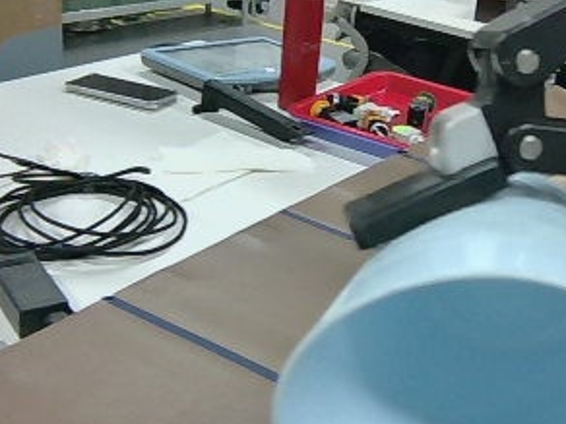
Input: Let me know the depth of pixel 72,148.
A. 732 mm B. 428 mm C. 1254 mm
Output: C.
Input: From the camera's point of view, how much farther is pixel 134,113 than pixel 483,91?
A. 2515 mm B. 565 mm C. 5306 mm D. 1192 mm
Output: D.
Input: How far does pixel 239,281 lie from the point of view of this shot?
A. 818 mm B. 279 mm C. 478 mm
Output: A.
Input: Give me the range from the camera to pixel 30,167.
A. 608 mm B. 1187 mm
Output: B.
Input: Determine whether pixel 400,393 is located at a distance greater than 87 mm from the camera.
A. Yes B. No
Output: A.
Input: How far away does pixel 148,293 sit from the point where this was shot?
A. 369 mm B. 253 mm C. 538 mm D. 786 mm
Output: D.
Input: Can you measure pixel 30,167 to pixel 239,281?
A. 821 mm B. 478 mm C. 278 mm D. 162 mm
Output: B.
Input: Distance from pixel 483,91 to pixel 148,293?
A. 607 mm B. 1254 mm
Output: A.
